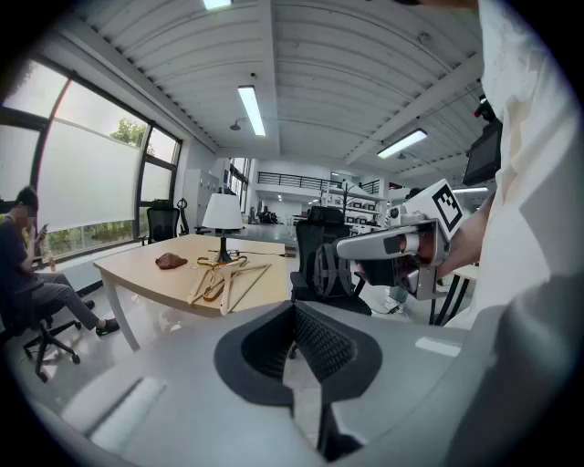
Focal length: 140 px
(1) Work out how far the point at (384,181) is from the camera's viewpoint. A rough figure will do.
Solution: 145 inches.
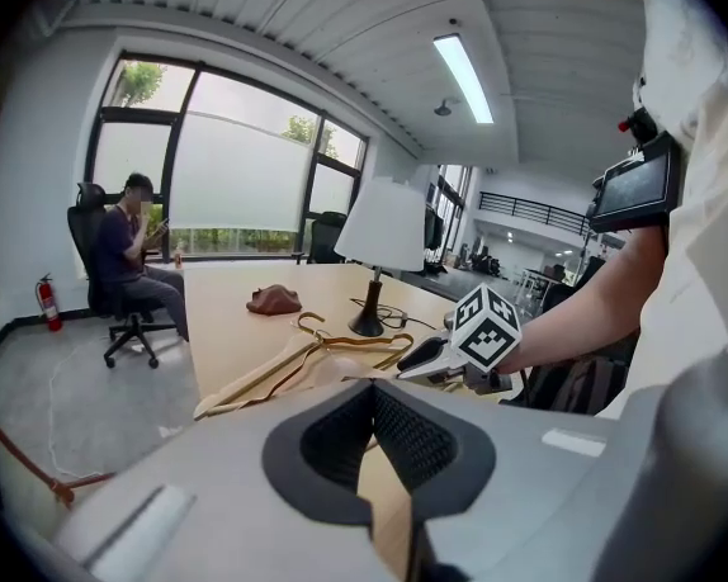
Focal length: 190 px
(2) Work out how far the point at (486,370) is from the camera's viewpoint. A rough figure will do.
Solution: 8 inches.
